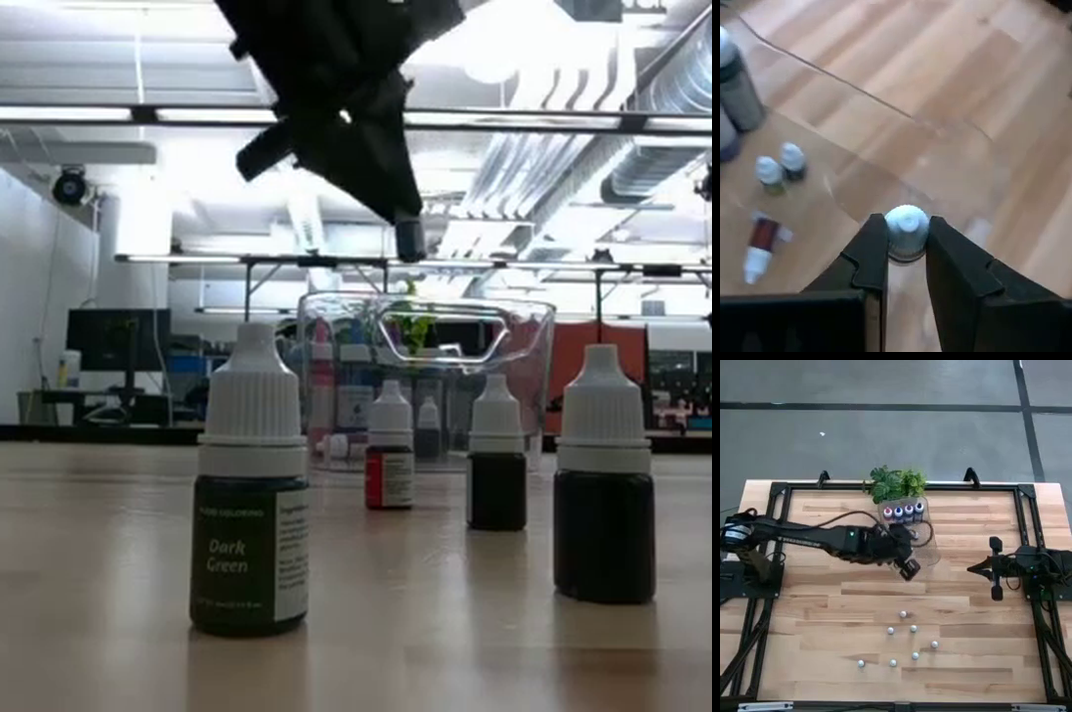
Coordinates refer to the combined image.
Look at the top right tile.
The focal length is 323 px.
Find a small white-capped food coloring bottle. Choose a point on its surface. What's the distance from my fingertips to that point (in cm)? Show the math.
Where the fingertips would meet: at (915, 234), depth ≈ 11.0 cm
Small white-capped food coloring bottle: at (907, 233), depth ≈ 9.5 cm
Ahead = object depth - fingertip depth = 9.5 - 11.0 = -1.5 cm
Right of the fingertips ≈ -0.4 cm
Down from the fingertips ≈ -0.3 cm
Straight-line distance = sqrt(ahead^2 + right^2 + down^2) = sqrt((-1.5)^2 + (-0.4)^2 + (-0.3)^2) = 1.6 cm
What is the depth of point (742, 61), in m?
0.240
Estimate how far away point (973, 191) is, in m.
0.300
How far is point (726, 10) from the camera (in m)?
0.351
